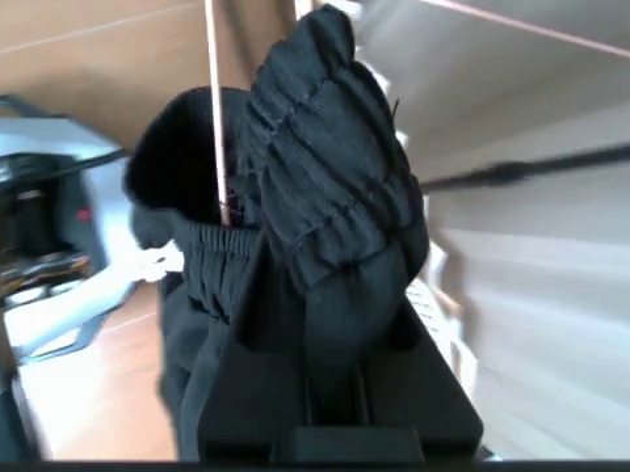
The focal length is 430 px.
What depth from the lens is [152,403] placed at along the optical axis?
123.2 cm

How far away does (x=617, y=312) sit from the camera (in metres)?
0.817

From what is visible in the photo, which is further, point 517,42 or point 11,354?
point 517,42

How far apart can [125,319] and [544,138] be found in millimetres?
1143

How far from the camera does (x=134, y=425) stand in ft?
4.002

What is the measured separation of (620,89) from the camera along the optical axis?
2.254ft

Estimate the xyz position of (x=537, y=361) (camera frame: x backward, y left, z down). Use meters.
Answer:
(-1.075, -0.544, 0.308)

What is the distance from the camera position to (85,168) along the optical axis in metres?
0.896

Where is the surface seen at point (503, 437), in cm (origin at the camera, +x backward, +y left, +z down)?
(-136.0, -58.8, 63.2)

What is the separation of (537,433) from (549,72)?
92.3 centimetres

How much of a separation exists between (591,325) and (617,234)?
0.714 feet

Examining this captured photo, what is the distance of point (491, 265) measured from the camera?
1127mm

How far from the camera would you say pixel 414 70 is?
46.08 inches

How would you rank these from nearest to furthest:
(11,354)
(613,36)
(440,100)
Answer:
(11,354) < (613,36) < (440,100)

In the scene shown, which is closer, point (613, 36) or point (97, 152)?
point (613, 36)

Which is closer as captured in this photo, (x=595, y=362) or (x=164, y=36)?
(x=595, y=362)

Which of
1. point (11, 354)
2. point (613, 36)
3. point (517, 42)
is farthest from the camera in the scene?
point (517, 42)

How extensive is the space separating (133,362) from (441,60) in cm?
117.9

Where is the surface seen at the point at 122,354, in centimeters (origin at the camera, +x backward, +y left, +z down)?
(-120.1, 56.6, 35.2)

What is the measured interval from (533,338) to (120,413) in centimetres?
115.0

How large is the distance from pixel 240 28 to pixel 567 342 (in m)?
1.177

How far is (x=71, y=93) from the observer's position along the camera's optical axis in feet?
3.577

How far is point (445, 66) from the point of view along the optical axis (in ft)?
3.452
